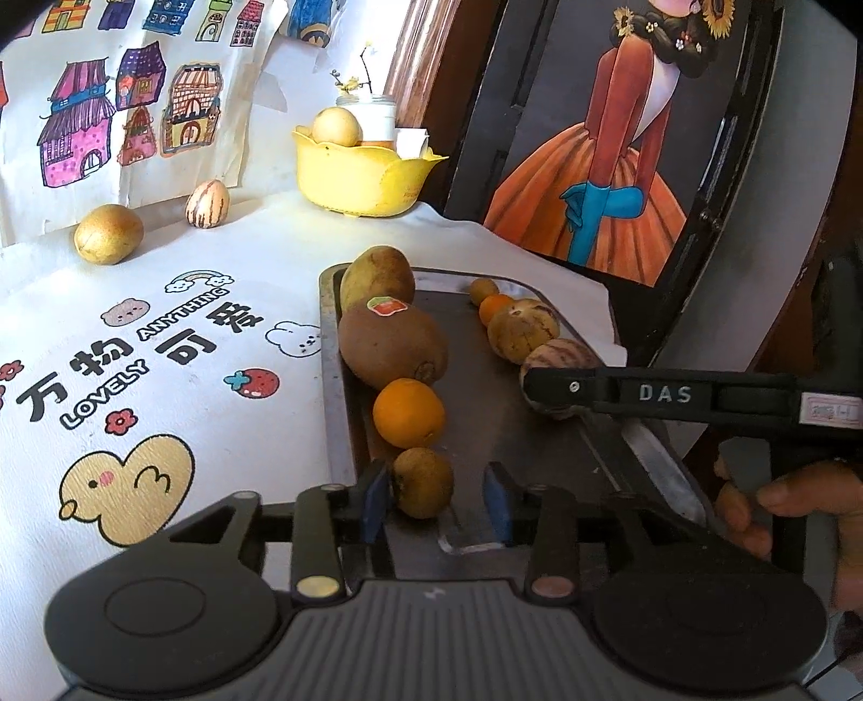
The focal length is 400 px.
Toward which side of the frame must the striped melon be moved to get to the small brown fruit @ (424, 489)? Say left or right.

left

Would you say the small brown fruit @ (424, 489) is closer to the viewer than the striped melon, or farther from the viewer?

closer

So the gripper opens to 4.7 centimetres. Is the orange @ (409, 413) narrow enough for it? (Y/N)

Y

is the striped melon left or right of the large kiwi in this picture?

right

